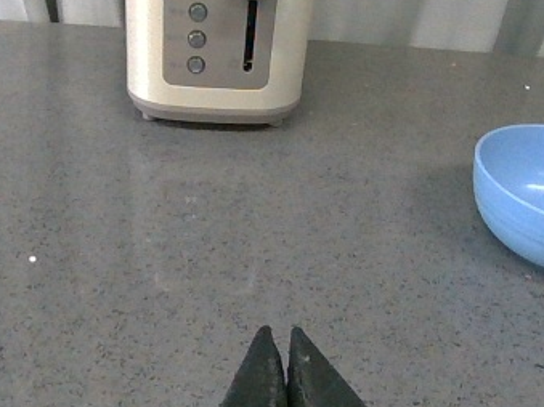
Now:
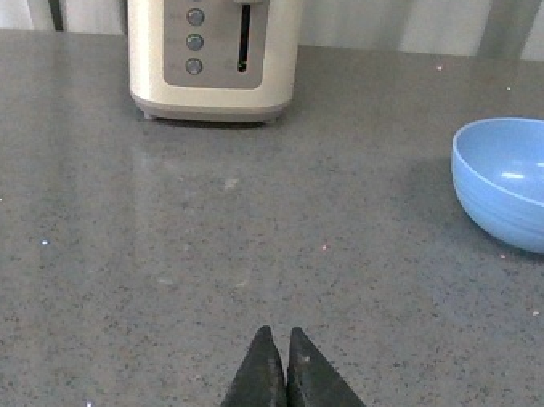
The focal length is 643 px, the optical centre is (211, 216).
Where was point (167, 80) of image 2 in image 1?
[167, 80]
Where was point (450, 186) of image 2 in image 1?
[469, 198]
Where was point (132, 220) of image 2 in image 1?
[128, 233]
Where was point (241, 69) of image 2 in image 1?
[246, 68]
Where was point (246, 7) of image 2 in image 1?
[252, 2]
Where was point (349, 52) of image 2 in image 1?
[358, 46]
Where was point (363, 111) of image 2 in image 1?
[374, 112]
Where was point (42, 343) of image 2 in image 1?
[27, 377]
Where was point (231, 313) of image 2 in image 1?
[235, 341]
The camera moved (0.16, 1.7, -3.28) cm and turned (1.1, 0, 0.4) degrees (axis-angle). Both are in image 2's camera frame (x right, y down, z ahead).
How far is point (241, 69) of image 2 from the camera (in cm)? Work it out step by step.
Same point in image 1: (246, 68)
Lens distortion: small
With the camera's turn undone = (246, 68) rotated by (-1.1, 0, -0.4) degrees = (245, 81)
Shift in y = 81 - 69 = 12 px
Pixels from centre = 81 - 216 = -135 px
Depth = (focal length · move down - pixels from centre · move ahead) / shift = (643 · 1.7 - (-135) · (-3.28)) / 12 = (1093.1 - 442.8) / 12 = 650.3 / 12 = 54.2 cm
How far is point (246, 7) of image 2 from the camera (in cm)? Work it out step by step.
Same point in image 1: (252, 2)
Lens distortion: small
With the camera's turn undone = (252, 2) rotated by (-1.1, 0, -0.4) degrees = (250, 15)
Shift in y = 15 - 7 = 8 px, too small to triangulate
Depth ≈ 50.7 cm
